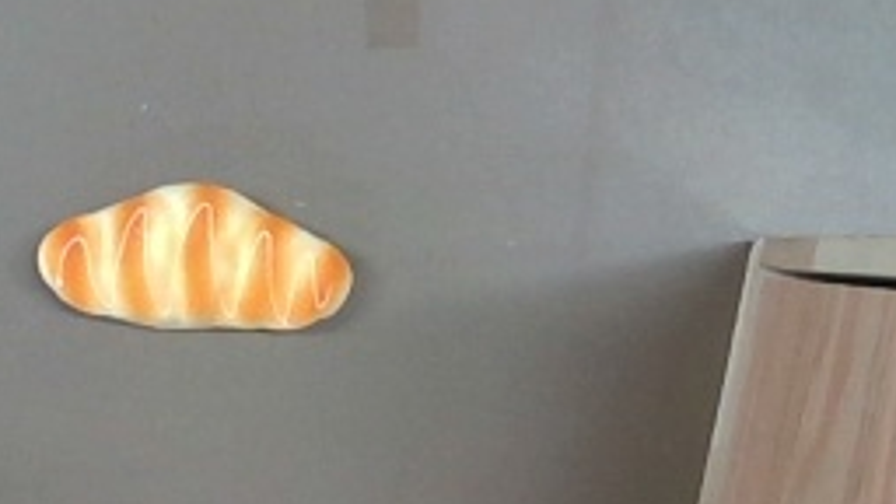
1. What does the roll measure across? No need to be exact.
roughly 6 centimetres
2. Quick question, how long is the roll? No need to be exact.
roughly 14 centimetres
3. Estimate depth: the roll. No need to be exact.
roughly 58 centimetres
